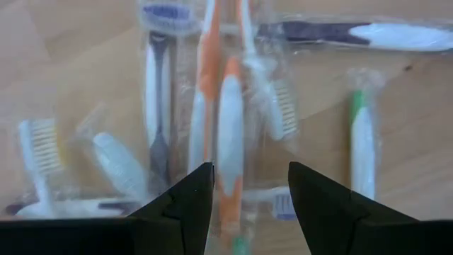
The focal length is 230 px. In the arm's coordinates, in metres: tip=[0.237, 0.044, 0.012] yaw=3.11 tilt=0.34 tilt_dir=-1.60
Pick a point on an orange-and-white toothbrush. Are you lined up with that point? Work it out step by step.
Orange-and-white toothbrush: at (230, 134)
Going straight down, the gripper lands at: (246, 162)
Offset right in the image ≈ -0.009 m
Offset up in the image ≈ 0.017 m
Image right, in the arm's axes = (cos(yaw), sin(yaw)) = (cos(3.11), sin(3.11)) = (-1.000, 0.032)
Image up, in the arm's axes = (-sin(yaw), cos(yaw)) = (-0.032, -1.000)
Move = offset right × image right + offset up × image up = -0.009 × (-1.000, 0.032) + 0.017 × (-0.032, -1.000) = (0.008, -0.017) m
New position = tip + move = (0.237, 0.044) + (0.008, -0.017) = (0.245, 0.027) m
Distance to move = √(0.008² + (-0.017)²) = 0.019 m
Lined up (within 0.02 m)? 0.019 < 0.02, so yes
